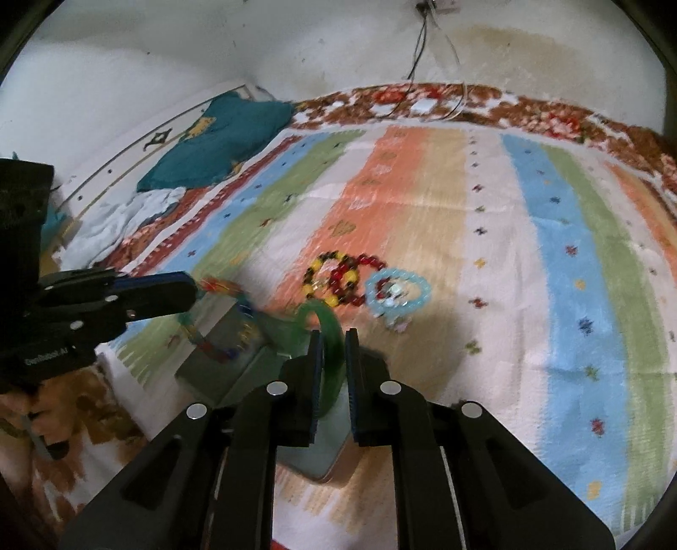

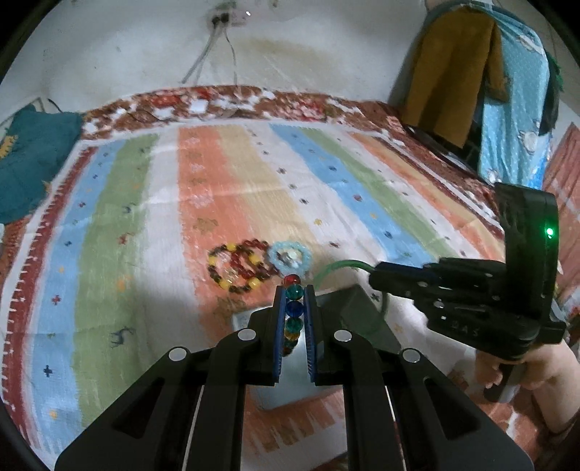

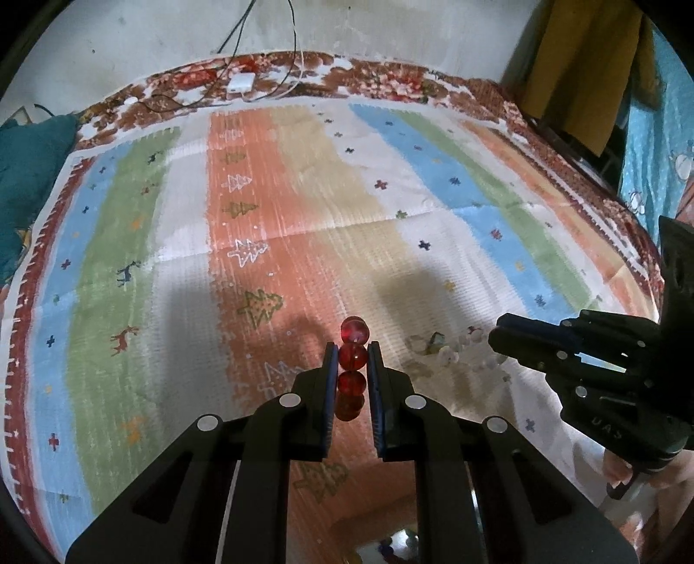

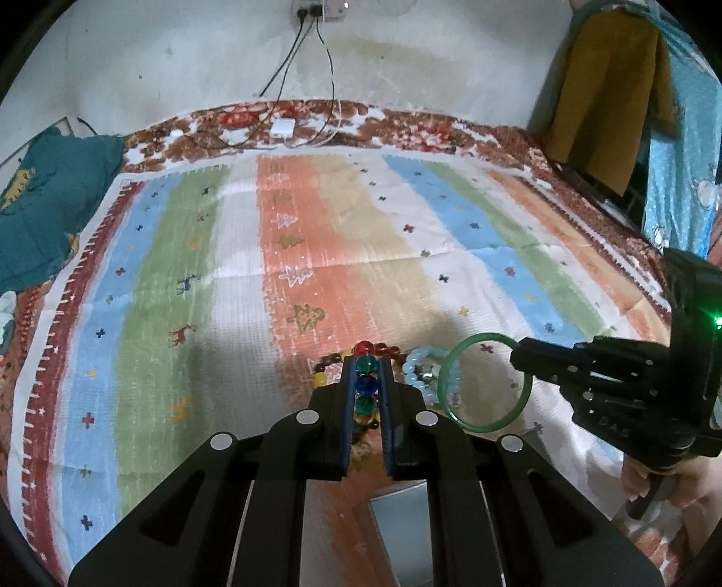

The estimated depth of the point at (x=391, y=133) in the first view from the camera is 60.3 centimeters.
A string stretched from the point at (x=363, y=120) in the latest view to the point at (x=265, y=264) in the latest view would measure 70.0 centimeters.
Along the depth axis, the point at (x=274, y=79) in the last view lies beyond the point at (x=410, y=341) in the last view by 38.5 centimeters.
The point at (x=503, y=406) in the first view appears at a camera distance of 15.6 centimeters.
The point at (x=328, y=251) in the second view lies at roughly 34.9 centimeters from the camera.
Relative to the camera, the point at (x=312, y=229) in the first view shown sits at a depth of 38.2 centimeters.
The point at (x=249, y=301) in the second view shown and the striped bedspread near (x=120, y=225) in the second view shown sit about 26.0 centimeters from each other.
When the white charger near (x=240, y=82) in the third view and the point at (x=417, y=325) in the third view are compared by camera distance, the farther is the white charger near (x=240, y=82) in the third view.
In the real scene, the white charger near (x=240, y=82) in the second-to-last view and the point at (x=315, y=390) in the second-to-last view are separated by 79.0 centimeters, point to point.
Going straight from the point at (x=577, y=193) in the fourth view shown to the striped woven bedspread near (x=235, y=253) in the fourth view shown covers 121.7 centimeters.
